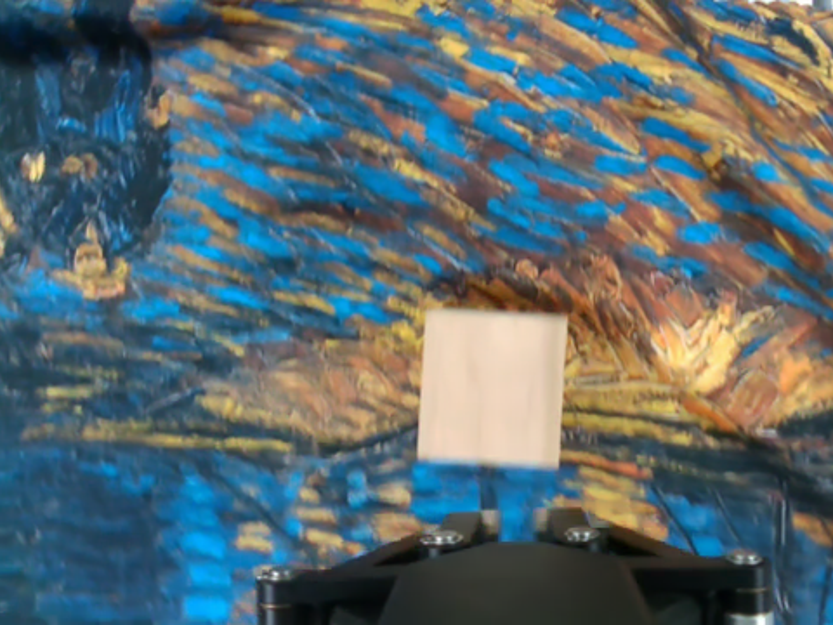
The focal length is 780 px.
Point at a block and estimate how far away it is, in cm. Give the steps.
Position in the image: (495, 353)
Opposite edges: (487, 463), (496, 313)
Size in pixels = √((496 - 487)² + (463 - 313)²) = 150 px
Actual size ≈ 6.2 cm
Depth = focal length × actual size / size in pixels = 780 × 6.2 / 150 = 32.2 cm
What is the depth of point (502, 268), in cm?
37.3
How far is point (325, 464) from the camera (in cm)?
38.1
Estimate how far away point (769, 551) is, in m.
0.38
